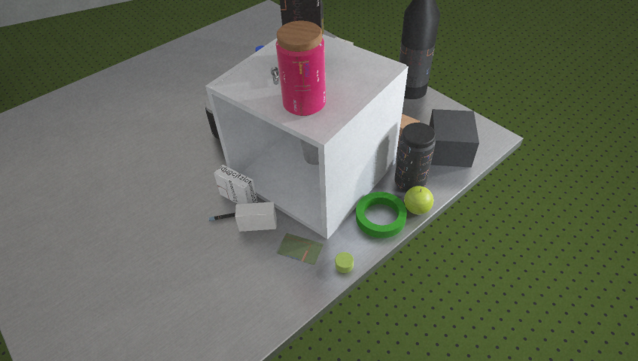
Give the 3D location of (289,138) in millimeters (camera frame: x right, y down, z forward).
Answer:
(-76, -107, 1135)

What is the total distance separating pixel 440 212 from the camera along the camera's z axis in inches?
39.38

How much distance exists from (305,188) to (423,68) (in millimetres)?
464

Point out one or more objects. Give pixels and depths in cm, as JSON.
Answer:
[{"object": "jar", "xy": [302, 67], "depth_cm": 70.7}, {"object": "box", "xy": [256, 216], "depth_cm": 92.6}, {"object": "cylinder", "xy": [344, 262], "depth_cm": 87.7}]

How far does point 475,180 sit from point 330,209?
0.39 meters

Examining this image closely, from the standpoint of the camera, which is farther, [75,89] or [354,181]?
[75,89]

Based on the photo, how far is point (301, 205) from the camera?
987 mm

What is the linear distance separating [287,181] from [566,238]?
141.6cm

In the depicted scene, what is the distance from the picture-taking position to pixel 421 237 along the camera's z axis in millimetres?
1899

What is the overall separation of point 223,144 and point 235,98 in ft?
0.54

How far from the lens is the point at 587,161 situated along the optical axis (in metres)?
2.16

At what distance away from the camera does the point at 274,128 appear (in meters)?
1.09

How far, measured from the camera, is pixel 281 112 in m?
0.80

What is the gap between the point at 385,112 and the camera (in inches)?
35.01

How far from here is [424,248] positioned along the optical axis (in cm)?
186.1

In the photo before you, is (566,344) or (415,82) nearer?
(415,82)

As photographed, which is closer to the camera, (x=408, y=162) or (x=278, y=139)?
(x=408, y=162)

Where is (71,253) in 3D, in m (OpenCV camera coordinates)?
(-0.523, 0.154, 0.939)
